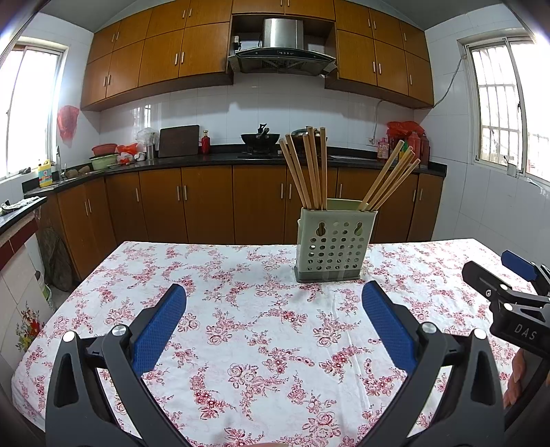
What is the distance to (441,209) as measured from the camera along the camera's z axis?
5.203ft

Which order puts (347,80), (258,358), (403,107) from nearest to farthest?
1. (258,358)
2. (347,80)
3. (403,107)

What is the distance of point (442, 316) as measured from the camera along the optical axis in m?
0.256

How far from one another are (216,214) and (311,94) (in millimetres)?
1415

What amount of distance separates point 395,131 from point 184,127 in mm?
2064

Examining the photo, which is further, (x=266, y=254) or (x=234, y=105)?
(x=234, y=105)

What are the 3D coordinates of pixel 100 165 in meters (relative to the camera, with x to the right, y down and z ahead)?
(-1.683, -0.558, 1.482)

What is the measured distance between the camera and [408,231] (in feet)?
5.483

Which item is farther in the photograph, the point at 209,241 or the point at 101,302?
the point at 209,241

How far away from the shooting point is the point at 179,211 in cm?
147.2

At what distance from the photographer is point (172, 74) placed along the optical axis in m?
1.257

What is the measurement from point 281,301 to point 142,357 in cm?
28.2

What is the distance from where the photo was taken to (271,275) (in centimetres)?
39.4

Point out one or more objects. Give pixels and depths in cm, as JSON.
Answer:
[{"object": "floral tablecloth", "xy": [241, 327], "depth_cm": 27.0}, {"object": "wok", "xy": [260, 138], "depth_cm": 147.9}, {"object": "pale green perforated utensil holder", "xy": [332, 246], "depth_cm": 35.3}]

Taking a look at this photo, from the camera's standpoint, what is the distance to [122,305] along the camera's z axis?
0.880ft

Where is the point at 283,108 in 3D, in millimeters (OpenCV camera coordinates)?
(82, -1066, 1763)

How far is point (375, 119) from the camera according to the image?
182.8 centimetres

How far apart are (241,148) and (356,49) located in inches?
56.22
